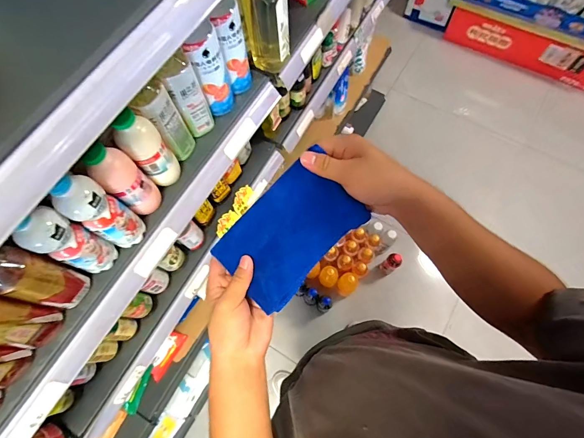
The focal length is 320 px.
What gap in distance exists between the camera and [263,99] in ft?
2.334

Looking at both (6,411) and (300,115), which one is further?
(300,115)

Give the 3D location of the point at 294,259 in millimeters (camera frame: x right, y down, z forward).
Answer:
(3, 49, 385)

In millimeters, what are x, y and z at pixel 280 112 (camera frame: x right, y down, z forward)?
(-34, -307, 938)

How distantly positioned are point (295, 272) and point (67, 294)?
15.38 inches

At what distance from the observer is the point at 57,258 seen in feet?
1.555

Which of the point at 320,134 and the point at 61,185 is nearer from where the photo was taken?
the point at 61,185

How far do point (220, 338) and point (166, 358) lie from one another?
785 millimetres

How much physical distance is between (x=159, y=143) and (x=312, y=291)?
2.942ft

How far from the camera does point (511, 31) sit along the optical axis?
1.721m

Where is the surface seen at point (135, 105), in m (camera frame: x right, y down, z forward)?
(-0.240, -0.174, 0.498)

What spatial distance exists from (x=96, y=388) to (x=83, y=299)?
354 millimetres

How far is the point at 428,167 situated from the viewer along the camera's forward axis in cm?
215.9

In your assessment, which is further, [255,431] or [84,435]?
[84,435]

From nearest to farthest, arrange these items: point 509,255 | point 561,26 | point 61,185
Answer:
point 509,255 < point 61,185 < point 561,26

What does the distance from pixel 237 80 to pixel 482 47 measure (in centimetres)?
181.7

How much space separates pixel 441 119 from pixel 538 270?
5.804 ft

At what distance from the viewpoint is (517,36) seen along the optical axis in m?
1.722

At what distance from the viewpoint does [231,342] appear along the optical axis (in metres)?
0.360

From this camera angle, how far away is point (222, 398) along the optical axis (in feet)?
1.146

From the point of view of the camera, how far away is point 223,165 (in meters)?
0.660

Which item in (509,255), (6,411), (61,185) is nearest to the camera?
(509,255)

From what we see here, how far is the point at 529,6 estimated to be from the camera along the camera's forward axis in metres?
1.570
